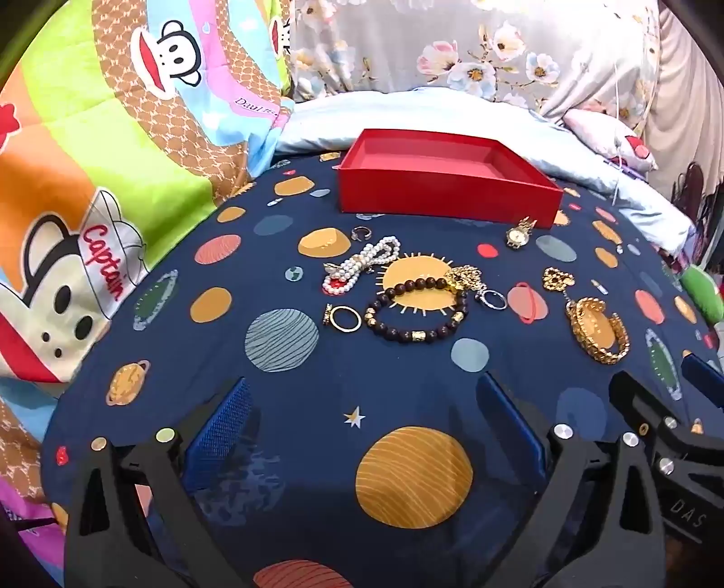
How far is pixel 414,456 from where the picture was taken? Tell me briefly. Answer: Around 11.4 centimetres.
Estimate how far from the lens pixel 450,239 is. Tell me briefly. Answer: Maybe 24.3 centimetres.
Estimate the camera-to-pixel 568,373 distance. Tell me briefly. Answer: Roughly 13.7 centimetres from the viewpoint.
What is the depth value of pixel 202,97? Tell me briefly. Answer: That's 38.3 centimetres.
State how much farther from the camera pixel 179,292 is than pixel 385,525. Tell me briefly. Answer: Depth difference is 11.0 centimetres.
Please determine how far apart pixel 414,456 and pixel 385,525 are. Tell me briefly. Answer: They're about 3.7 centimetres apart.
